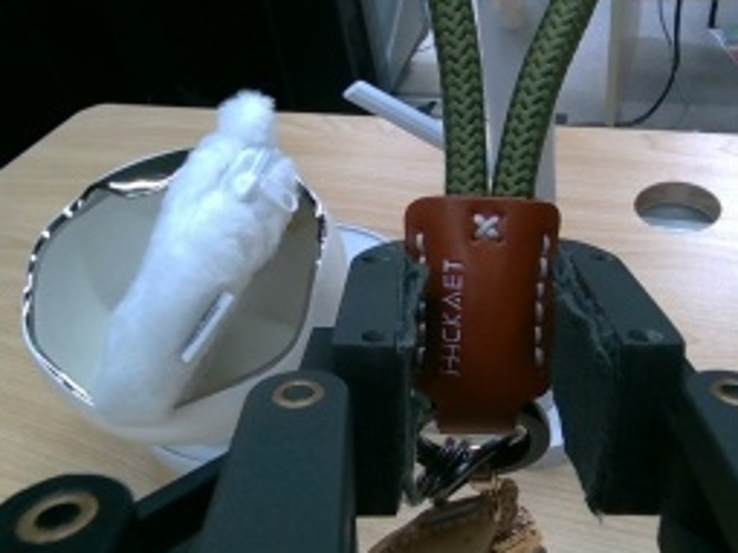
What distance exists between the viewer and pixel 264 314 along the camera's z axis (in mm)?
255

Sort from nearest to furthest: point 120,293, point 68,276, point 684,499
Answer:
point 684,499
point 68,276
point 120,293

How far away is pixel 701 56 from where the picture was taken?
1712 millimetres

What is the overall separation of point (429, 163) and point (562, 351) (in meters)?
0.378

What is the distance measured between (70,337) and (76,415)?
0.083m

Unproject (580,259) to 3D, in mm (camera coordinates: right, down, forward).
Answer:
(32, -3, 92)

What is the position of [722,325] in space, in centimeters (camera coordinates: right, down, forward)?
(17.6, 2.5, 29.9)

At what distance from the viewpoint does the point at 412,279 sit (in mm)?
92

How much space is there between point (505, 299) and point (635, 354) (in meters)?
0.022

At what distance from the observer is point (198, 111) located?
1.934 ft

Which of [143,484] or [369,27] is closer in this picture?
[143,484]

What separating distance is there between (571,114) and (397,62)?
53.0 centimetres

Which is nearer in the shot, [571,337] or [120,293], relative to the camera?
[571,337]

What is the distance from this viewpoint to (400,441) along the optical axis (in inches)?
3.07

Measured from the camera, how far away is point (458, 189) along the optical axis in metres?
0.094

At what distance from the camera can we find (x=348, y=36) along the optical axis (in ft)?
5.118

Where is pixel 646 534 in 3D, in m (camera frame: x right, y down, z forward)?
(0.108, 0.101, 0.238)

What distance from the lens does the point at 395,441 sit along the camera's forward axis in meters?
0.078

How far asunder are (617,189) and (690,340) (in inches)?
5.00

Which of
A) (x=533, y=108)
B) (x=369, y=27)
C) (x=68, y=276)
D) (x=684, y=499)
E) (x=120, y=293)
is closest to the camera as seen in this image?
(x=684, y=499)

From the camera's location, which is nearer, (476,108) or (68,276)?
(476,108)

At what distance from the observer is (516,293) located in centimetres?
8.9

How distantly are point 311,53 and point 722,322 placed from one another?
4.402 feet
